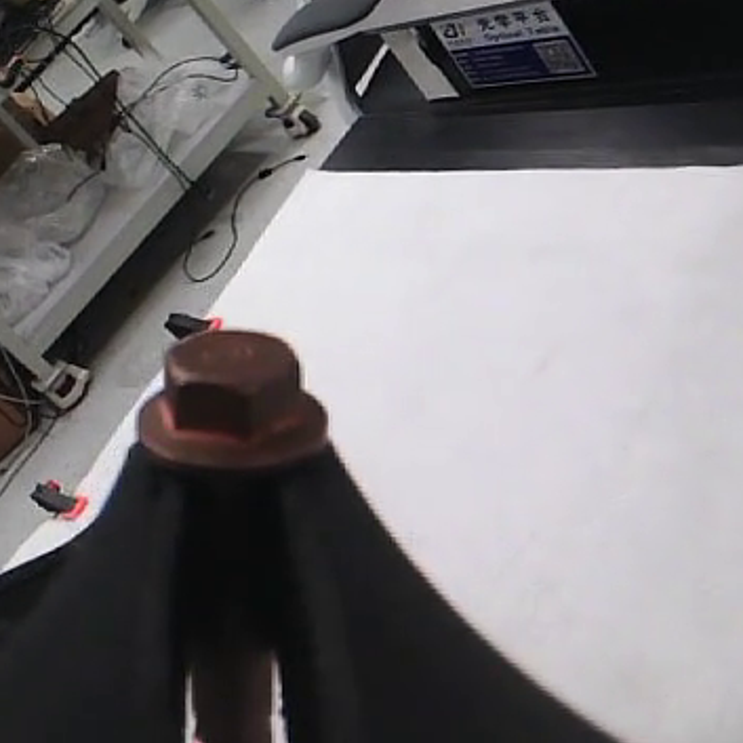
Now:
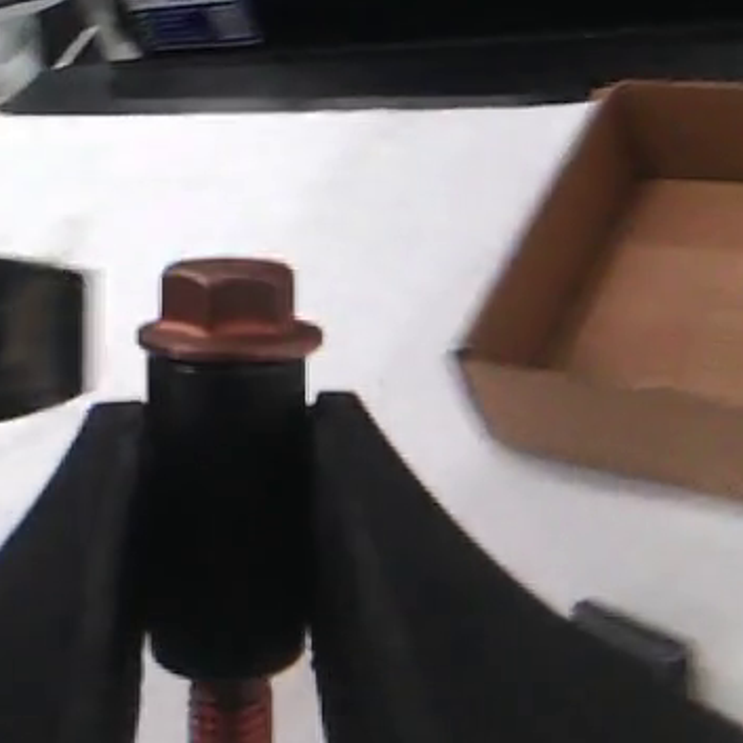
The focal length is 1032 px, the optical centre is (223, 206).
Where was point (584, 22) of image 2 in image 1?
out of view
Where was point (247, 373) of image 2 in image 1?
moved
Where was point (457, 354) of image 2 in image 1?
out of view
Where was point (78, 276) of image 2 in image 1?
moved
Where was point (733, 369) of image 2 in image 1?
out of view
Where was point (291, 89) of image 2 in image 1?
[644, 136]
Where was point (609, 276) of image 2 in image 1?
out of view
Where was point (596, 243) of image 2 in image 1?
out of view
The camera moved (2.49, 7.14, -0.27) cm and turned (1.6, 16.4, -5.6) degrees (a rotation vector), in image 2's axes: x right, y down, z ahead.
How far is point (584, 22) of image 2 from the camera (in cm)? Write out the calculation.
In image 1: out of view, so can't triangulate
Depth by eye ≈ 60.6 cm
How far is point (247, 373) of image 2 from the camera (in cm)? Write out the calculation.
In image 1: it moved, so can't triangulate
Depth by eye ≈ 10.4 cm
